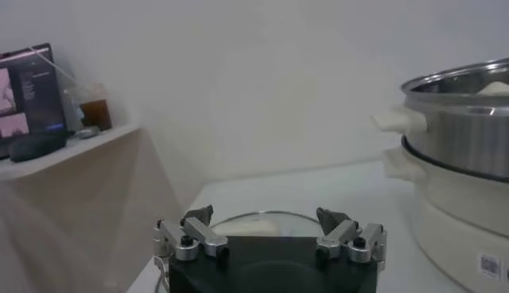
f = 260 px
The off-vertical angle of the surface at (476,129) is 0°.
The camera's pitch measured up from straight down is 73°.
